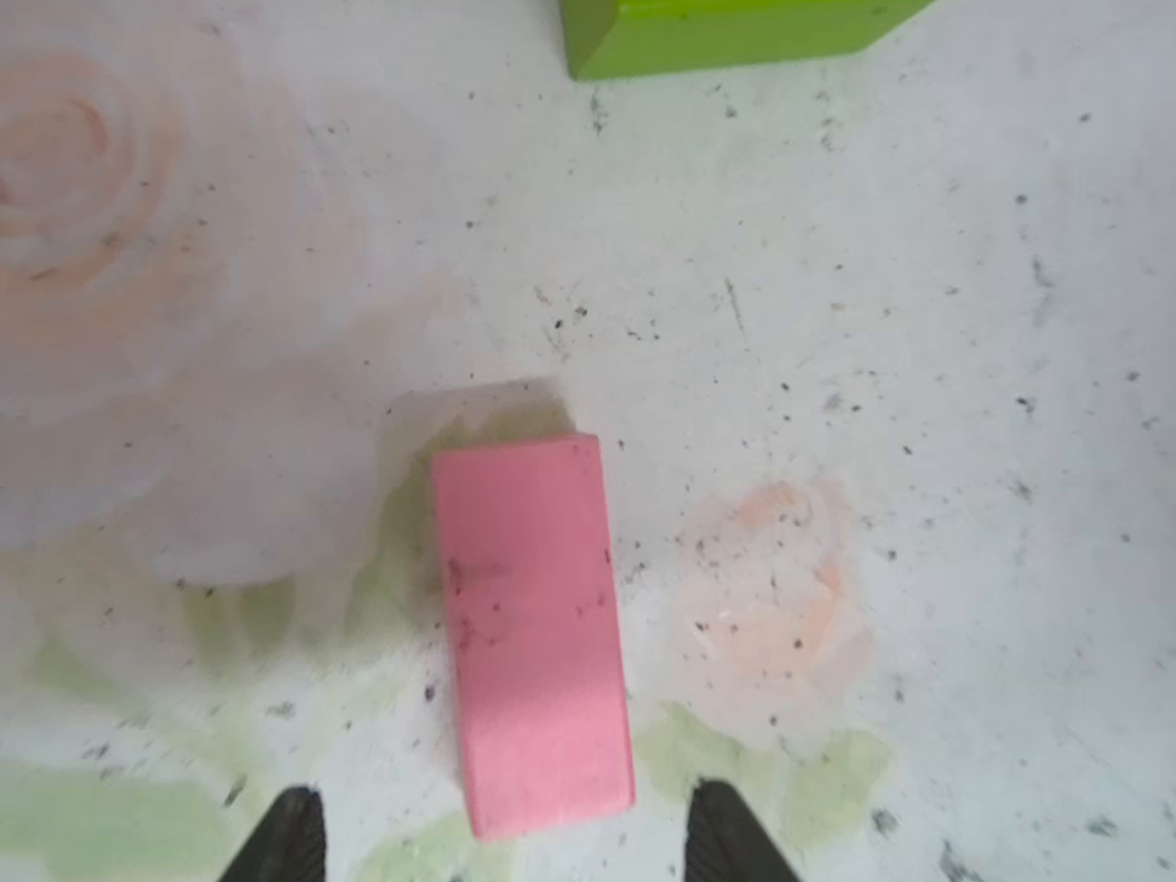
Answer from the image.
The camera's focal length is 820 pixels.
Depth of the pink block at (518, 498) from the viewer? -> 138 mm
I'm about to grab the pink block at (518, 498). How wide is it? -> 28 mm
